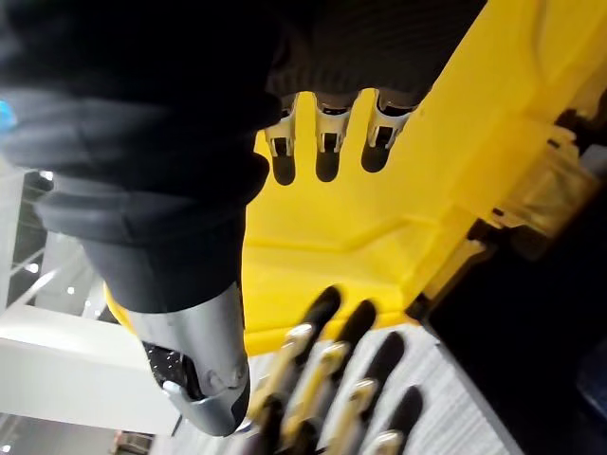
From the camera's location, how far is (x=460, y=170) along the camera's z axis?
244 mm

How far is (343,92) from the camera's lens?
0.256 ft

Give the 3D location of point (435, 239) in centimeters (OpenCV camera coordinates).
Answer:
(13.8, 0.2, 28.0)

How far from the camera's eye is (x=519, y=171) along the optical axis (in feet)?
0.836

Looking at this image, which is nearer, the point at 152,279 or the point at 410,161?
the point at 152,279

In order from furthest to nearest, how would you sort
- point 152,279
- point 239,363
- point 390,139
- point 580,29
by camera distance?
point 580,29 > point 390,139 > point 239,363 > point 152,279

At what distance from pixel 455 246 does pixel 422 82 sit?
0.263 meters

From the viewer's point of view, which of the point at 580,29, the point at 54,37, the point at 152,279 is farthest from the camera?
the point at 580,29

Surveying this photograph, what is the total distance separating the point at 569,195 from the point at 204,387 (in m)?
0.323

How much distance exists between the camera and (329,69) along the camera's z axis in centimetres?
6.7

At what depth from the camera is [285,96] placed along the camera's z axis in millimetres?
76

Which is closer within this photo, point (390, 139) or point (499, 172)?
point (390, 139)

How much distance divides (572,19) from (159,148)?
306 mm

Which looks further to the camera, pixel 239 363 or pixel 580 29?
pixel 580 29

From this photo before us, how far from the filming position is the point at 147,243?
0.055 meters

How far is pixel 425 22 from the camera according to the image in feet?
0.197

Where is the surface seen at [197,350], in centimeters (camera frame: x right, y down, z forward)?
(-2.5, 2.9, 7.4)

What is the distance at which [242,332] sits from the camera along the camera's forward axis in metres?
0.086

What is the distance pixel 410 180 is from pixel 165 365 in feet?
0.717

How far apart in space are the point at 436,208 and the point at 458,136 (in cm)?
6.3

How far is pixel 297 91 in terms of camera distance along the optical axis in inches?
2.91

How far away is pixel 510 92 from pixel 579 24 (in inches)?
2.51

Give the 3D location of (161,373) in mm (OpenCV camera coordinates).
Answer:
(-37, 38, 79)
